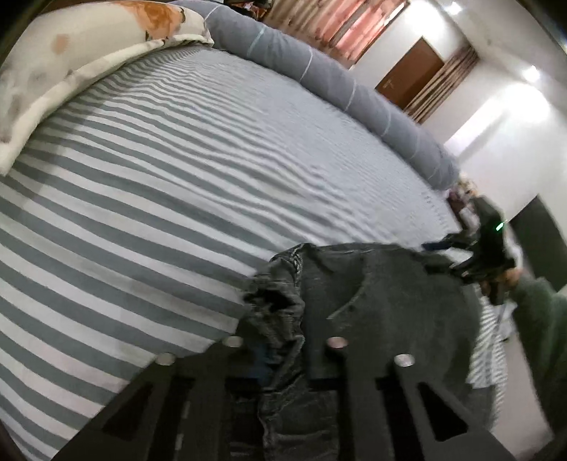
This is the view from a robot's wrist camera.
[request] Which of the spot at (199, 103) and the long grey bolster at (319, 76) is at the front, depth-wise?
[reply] the spot at (199, 103)
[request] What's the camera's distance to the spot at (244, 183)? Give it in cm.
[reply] ~18.6 cm
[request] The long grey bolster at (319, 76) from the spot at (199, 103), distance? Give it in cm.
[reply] ~56.7 cm
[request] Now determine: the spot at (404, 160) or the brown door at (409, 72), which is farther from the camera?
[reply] the brown door at (409, 72)
